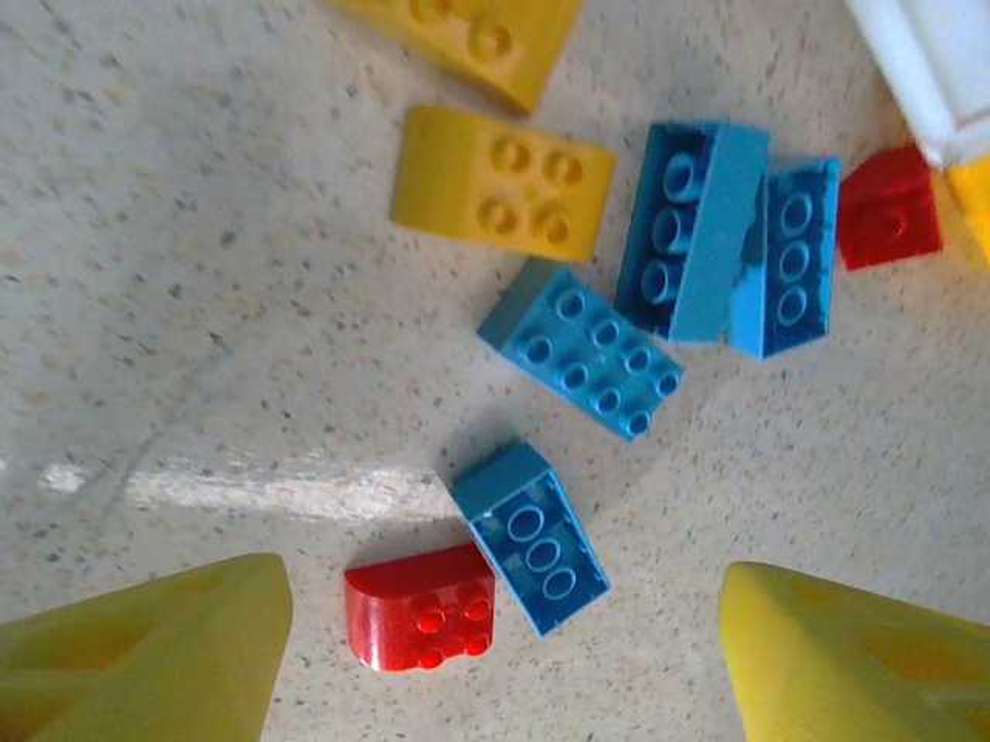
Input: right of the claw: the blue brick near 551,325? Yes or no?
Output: Yes.
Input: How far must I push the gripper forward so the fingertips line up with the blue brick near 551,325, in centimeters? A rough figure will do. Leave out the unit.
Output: 10
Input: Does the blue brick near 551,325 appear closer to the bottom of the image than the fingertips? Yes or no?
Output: No.
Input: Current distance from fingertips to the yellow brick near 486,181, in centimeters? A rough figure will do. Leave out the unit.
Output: 10
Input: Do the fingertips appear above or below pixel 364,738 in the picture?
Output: Above.
